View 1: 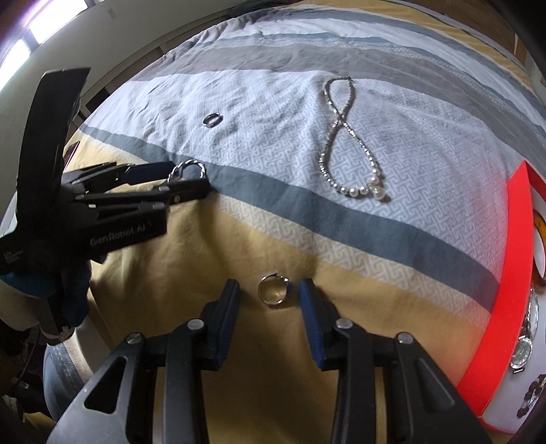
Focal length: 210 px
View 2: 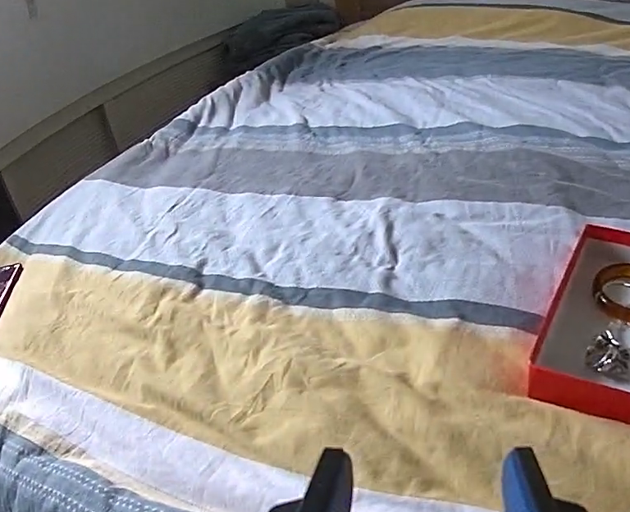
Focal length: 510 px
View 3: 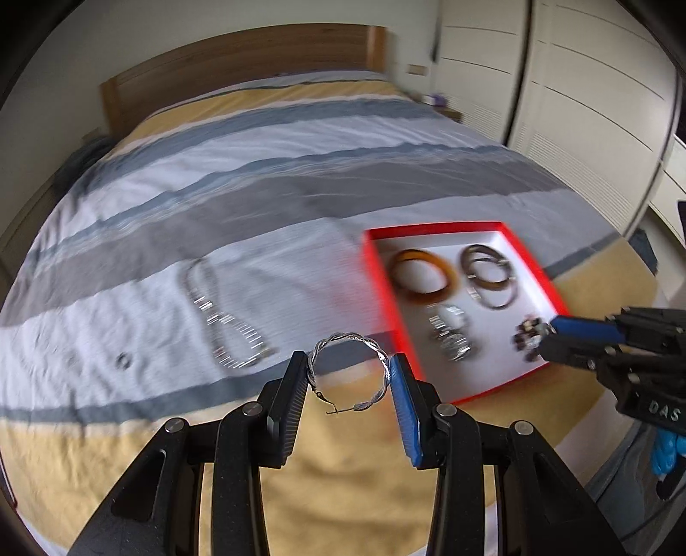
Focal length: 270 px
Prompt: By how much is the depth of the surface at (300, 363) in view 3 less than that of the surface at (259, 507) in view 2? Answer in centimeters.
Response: 21.0 cm

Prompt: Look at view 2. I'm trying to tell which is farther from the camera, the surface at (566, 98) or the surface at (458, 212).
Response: the surface at (566, 98)

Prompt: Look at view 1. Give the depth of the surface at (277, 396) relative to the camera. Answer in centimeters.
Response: 8.4 cm

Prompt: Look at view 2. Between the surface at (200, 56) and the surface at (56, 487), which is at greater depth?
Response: the surface at (200, 56)

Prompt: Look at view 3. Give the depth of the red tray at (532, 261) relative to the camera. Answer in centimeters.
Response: 27.1 cm

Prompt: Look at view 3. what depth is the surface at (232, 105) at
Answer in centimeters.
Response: 96.3 cm

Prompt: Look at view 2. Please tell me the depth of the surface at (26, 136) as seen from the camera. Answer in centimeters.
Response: 136.4 cm

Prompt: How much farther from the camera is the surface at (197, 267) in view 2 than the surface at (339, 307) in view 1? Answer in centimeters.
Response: 48.9 cm

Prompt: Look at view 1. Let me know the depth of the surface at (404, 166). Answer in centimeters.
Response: 12.2 cm

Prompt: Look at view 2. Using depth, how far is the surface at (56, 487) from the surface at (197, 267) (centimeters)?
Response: 30.4 cm

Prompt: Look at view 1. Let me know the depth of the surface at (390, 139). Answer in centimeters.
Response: 13.4 cm

